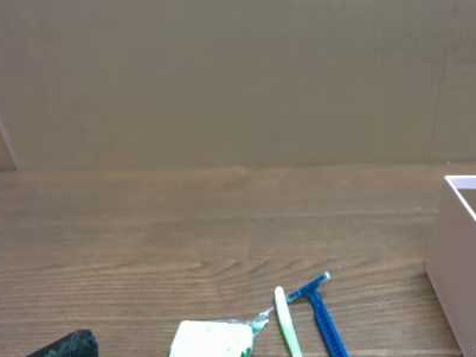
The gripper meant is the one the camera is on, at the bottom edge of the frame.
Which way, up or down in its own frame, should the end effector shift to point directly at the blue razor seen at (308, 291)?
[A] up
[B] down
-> [B] down
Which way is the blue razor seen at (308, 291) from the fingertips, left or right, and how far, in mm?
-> Right by 17 millimetres.
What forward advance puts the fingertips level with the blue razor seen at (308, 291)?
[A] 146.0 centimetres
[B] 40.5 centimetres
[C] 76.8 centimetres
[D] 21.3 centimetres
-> [D] 21.3 centimetres
